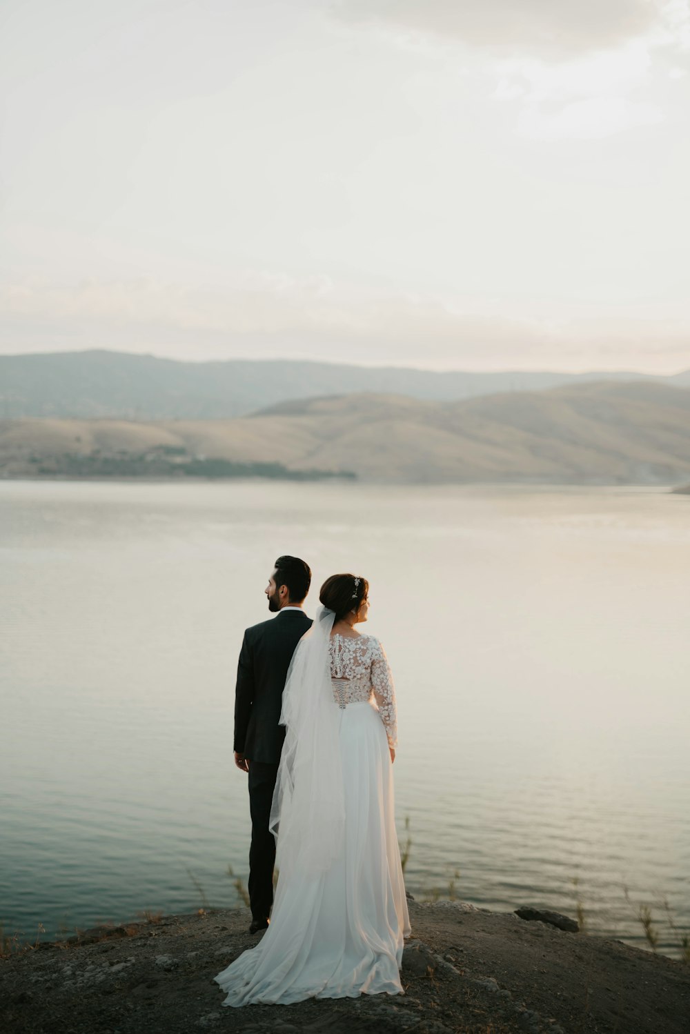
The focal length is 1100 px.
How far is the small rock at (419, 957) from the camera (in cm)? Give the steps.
Edges: (419, 940), (419, 977)
Physical span ≈ 16.0 cm
Apparent span = 977 - 940 = 37 px
Distance = focal length × physical span / apparent span = 1100 × 16.0 / 37 = 475.7 cm
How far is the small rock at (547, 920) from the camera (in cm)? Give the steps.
Edges: (514, 910), (579, 929)
Physical span ≈ 42.2 cm
Apparent span = √((579 - 514)² + (929 - 910)²) = 68 px
Distance = focal length × physical span / apparent span = 1100 × 42.2 / 68 = 682.6 cm
